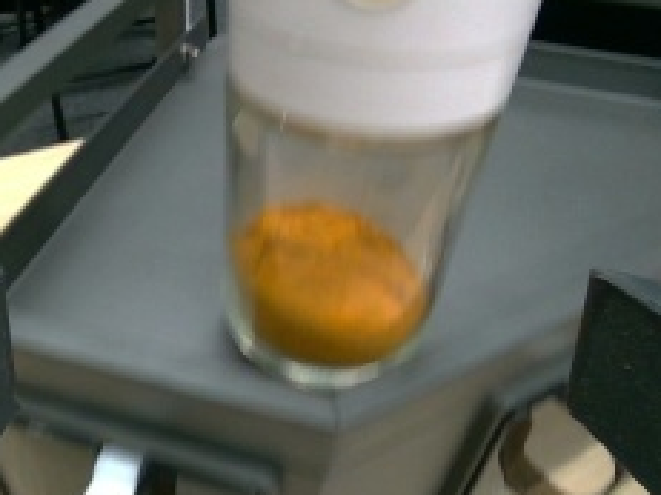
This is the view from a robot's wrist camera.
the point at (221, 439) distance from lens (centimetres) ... 15
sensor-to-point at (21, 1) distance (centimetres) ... 183
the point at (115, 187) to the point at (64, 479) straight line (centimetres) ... 11
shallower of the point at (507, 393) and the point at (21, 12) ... point at (507, 393)
